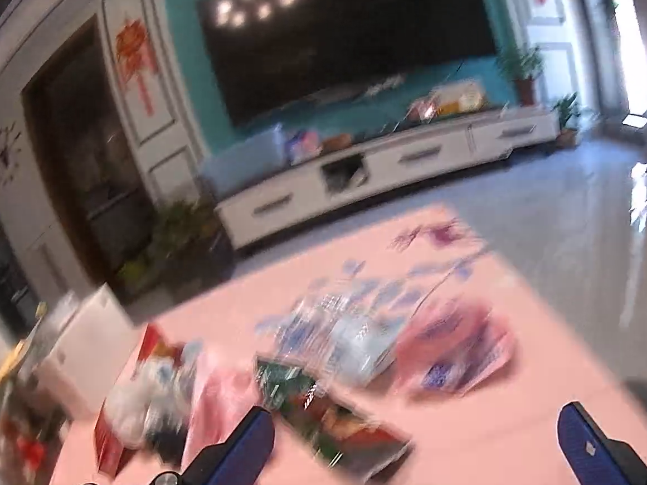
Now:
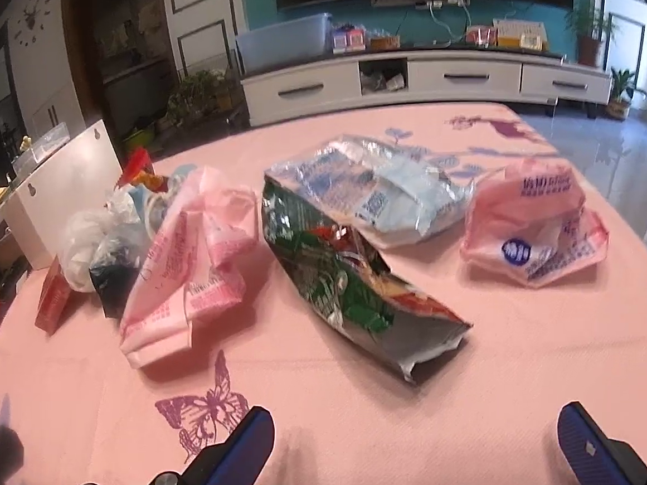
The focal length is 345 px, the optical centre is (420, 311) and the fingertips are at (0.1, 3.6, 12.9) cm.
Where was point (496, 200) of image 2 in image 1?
[411, 347]
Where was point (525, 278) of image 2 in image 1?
[450, 390]
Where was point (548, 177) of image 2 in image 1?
[444, 319]
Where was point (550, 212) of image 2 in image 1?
[453, 343]
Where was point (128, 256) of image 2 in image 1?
[171, 422]
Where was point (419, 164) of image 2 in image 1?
[360, 320]
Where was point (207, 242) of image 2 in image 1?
[227, 410]
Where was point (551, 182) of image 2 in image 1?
[447, 322]
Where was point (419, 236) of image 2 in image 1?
[368, 380]
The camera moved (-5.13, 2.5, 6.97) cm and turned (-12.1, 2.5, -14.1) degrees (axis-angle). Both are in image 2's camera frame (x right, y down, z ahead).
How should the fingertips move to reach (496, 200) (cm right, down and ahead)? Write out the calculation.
In image 1: (411, 347)
Lens distortion: small
Corrected for the turn = (411, 347) rotated by (12.1, -2.5, 14.1) degrees = (396, 269)
Disparity in x = 396 - 496 = -100 px
Pixels from centre = 396 - 420 = -24 px
Depth = (focal length × move right - pixels from centre × move ahead) / disparity = (345 × (-5.13) - (-24) × 6.97) / (-100) = (-1769.85 - (-167.28)) / (-100) = -1602.57 / (-100) = 16.0 cm
Right of the camera ≈ 3.7 cm
Down from the camera ≈ -5.4 cm
Offset = (right, down, depth) - fingertips = (3.7, -5.4, 16.0) - (0.1, 3.6, 12.9) = (3.6, -9.0, 3.1) cm
Is that point where the fingertips would close? no
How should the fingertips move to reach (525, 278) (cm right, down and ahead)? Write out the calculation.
In image 1: (450, 390)
Lens distortion: small
Corrected for the turn = (450, 390) rotated by (12.1, -2.5, 14.1) degrees = (424, 319)
Disparity in x = 424 - 525 = -101 px
Pixels from centre = 424 - 420 = 4 px
Depth = (focal length × move right - pixels from centre × move ahead) / disparity = (345 × (-5.13) - 4 × 6.97) / (-101) = (-1769.85 - 27.88) / (-101) = -1797.73 / (-101) = 17.8 cm
Right of the camera ≈ 5.6 cm
Down from the camera ≈ -1.8 cm
Offset = (right, down, depth) - fingertips = (5.6, -1.8, 17.8) - (0.1, 3.6, 12.9) = (5.5, -5.4, 4.9) cm
Is that point where the fingertips would close? no
